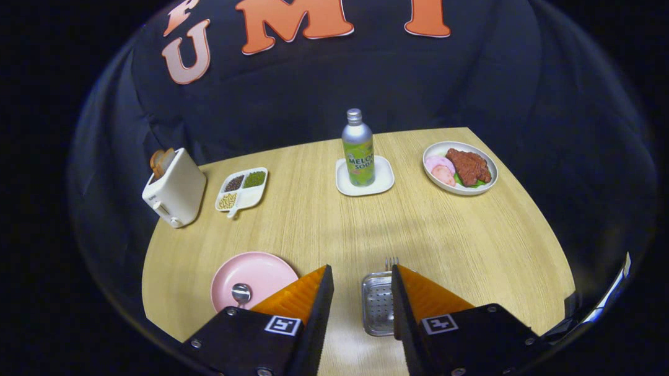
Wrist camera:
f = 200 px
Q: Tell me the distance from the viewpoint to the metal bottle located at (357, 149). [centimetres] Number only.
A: 40.2
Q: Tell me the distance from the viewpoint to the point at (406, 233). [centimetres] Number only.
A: 36.9
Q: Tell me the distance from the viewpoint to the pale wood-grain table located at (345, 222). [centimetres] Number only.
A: 42.5
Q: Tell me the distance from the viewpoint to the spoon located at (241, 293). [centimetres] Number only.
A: 31.5
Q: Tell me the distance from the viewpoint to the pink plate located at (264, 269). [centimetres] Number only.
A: 36.1
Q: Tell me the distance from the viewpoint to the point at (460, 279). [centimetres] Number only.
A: 26.9
